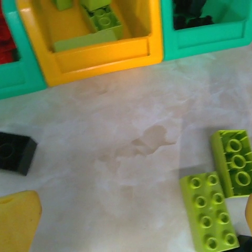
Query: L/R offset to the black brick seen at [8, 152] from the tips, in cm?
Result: 11.4 cm to the left
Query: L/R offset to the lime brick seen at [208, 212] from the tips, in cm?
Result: 5.5 cm to the right
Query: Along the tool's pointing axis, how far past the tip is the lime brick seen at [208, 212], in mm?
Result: approximately 56 mm
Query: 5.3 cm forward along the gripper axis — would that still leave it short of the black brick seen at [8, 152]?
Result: yes
